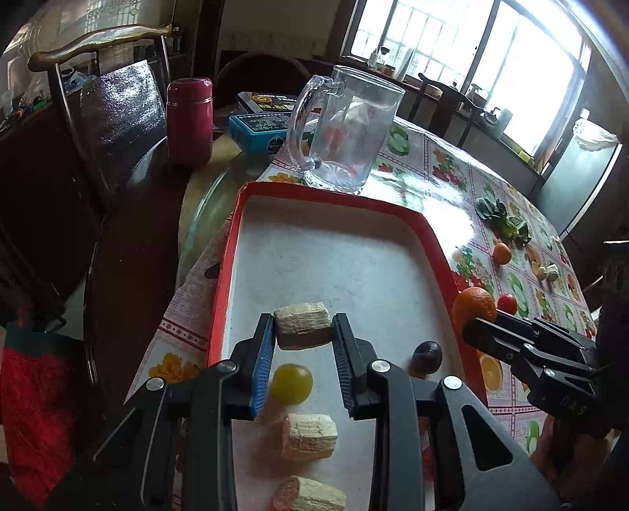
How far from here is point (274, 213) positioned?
235 mm

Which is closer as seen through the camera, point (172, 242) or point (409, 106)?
point (172, 242)

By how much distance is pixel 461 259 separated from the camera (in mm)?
277

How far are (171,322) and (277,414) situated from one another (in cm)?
10.0

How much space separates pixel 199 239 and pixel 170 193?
125 millimetres

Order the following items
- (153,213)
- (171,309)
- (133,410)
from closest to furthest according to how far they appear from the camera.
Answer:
(133,410) → (171,309) → (153,213)

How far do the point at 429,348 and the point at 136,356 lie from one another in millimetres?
238

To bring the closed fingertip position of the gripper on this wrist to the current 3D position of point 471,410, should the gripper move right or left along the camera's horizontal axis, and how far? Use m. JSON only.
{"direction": "right", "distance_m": 0.053}

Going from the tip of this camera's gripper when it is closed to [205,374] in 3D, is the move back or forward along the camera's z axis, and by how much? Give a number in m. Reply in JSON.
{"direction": "back", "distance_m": 0.057}

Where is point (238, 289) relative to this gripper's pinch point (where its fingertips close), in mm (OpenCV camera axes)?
(-50, -10, 53)

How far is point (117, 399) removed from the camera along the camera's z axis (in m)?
0.127

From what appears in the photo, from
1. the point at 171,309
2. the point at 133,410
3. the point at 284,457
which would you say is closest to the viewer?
the point at 133,410

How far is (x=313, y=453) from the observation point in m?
0.103

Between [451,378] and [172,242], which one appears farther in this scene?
[172,242]

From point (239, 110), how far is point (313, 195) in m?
0.354

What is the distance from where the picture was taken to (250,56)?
1176mm

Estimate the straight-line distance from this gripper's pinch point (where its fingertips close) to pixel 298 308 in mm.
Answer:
15

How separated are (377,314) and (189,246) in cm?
18.0

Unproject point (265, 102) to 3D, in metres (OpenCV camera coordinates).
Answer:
(-0.080, -0.334, 0.439)

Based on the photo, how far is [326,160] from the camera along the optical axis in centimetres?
25.7

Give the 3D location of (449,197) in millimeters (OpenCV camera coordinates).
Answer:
(260, -108, 363)

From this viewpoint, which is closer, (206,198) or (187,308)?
(187,308)

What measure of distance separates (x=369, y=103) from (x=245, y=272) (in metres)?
0.201

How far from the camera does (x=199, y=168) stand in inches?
12.83

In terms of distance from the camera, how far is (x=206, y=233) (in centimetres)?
22.1

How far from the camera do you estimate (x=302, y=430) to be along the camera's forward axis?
10.9 centimetres

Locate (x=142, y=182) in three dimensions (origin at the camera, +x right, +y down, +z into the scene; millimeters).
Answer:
(-234, -110, 288)
